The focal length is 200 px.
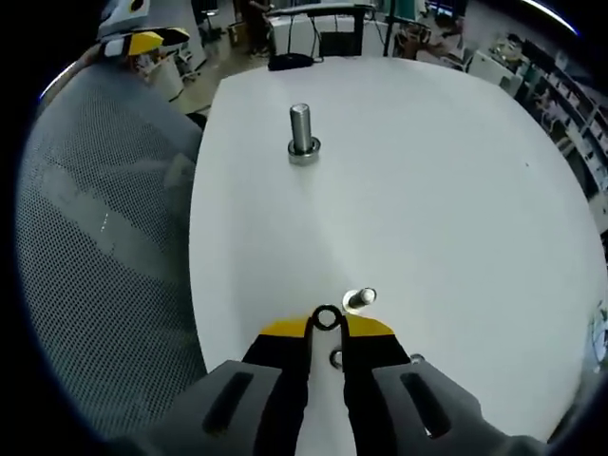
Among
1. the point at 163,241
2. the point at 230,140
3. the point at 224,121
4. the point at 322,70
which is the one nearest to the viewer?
the point at 163,241

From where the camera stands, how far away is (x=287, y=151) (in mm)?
240

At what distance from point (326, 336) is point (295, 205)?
12.9 centimetres

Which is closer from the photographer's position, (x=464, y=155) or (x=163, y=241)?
(x=163, y=241)

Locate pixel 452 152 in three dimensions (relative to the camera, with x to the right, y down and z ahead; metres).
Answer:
(0.206, -0.115, 0.236)

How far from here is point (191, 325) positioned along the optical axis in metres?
0.168

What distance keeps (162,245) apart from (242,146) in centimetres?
16.8

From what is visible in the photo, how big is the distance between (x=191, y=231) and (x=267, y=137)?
16.1cm

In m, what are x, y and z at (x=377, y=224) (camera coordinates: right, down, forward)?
(0.061, -0.004, 0.192)

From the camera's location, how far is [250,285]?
17.1 centimetres

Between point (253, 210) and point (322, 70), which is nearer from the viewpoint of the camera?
point (253, 210)

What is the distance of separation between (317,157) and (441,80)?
0.522 meters

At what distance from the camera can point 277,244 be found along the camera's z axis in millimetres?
187

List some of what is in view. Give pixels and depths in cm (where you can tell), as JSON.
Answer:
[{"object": "small dark washer", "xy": [327, 318]}, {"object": "short shiny stud", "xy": [359, 299], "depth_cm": 10.8}, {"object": "grey mesh chair", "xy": [104, 208]}, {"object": "white table", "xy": [446, 190], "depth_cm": 20.7}, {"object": "taller upright bolt", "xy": [301, 131], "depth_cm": 19.0}]

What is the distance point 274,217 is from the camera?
20.0 cm

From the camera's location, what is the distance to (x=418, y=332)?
0.477 ft

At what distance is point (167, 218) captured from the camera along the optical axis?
0.661 ft

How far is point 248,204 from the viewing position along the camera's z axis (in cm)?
20.8
